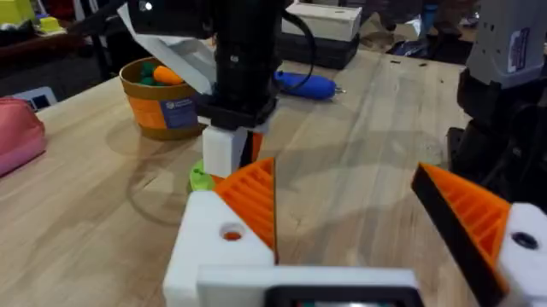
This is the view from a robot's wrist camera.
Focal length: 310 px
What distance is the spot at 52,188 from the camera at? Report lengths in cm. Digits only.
41.4

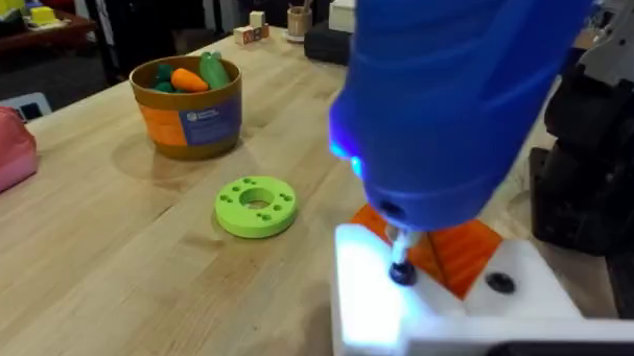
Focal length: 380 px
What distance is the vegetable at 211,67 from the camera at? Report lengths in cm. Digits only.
52.4

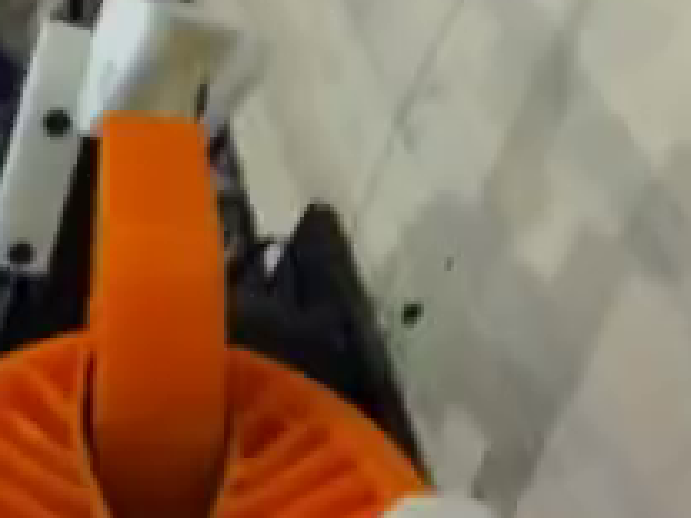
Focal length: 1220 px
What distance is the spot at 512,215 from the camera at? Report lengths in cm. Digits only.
47.0

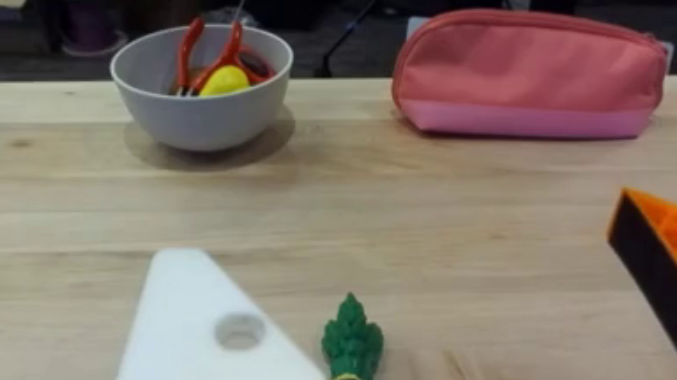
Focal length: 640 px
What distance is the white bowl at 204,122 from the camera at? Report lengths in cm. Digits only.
50.9

